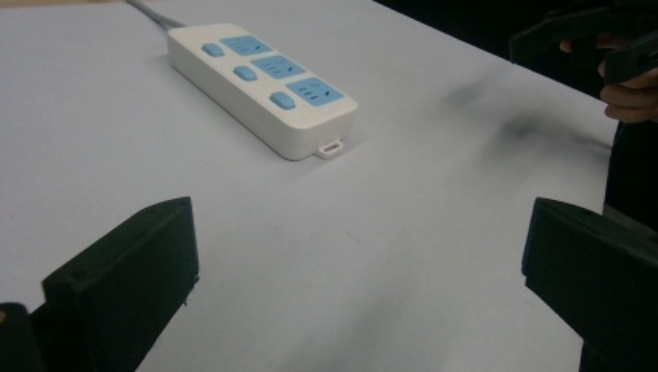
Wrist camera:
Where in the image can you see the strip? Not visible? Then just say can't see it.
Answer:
<261, 84>
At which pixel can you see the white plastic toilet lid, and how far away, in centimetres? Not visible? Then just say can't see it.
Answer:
can't see it
